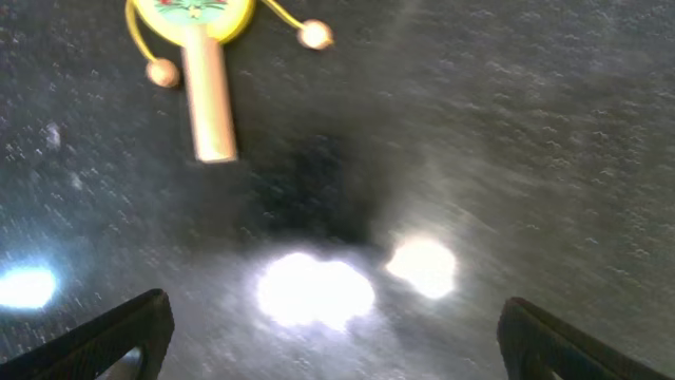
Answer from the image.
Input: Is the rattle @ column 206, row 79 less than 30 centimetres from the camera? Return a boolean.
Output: True
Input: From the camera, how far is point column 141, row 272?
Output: Point column 141, row 272 has a depth from the camera of 17.5 centimetres.
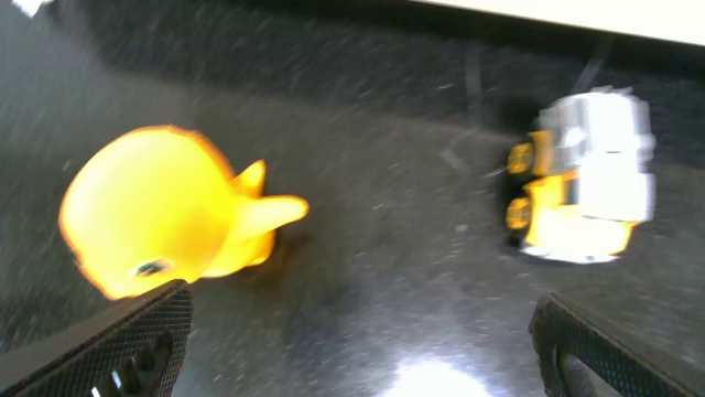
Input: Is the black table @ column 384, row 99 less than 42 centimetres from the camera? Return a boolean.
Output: True
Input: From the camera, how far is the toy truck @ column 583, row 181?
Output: The toy truck @ column 583, row 181 has a depth from the camera of 20.9 centimetres.
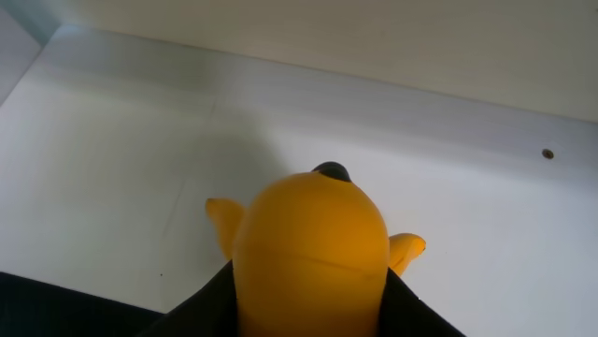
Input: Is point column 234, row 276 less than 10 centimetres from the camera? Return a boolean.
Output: True
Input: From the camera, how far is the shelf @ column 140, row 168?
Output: The shelf @ column 140, row 168 has a depth from the camera of 21.7 centimetres.
